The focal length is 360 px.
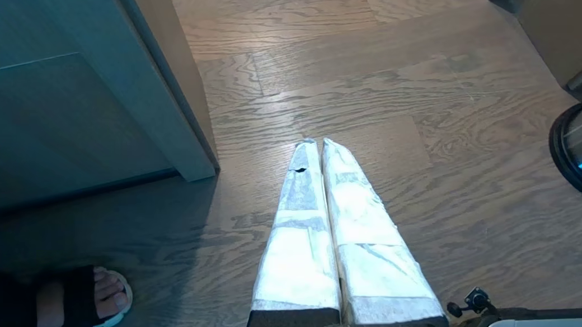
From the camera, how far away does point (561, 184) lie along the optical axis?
749mm

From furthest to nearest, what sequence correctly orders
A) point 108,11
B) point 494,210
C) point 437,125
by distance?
1. point 437,125
2. point 494,210
3. point 108,11

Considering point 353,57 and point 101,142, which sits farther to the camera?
point 353,57

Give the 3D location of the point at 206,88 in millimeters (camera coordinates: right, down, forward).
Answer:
(-200, -177, 859)

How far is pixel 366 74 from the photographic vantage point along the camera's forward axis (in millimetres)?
864

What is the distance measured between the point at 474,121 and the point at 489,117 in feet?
0.123

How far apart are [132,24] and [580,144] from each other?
0.817m

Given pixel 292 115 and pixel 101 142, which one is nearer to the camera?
pixel 101 142

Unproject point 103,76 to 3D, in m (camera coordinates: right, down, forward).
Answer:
(-0.212, -0.098, 0.406)

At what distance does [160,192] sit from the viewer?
2.472 ft

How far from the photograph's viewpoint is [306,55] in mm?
890

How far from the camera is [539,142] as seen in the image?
785 mm

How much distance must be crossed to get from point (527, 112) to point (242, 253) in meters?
0.700

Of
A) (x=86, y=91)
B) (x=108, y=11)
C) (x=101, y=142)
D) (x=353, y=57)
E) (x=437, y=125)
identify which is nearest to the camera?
(x=108, y=11)

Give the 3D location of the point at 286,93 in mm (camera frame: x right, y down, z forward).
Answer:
(-10, -164, 849)

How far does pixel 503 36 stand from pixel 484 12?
8.5 centimetres

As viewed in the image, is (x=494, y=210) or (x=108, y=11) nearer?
(x=108, y=11)

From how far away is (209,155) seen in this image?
27.56 inches

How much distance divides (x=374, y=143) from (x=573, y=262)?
44.4 centimetres

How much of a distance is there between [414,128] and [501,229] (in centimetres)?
26.9

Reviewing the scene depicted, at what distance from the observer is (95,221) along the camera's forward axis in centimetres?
72.9

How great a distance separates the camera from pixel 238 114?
0.829 m

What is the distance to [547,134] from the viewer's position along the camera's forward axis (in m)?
0.792
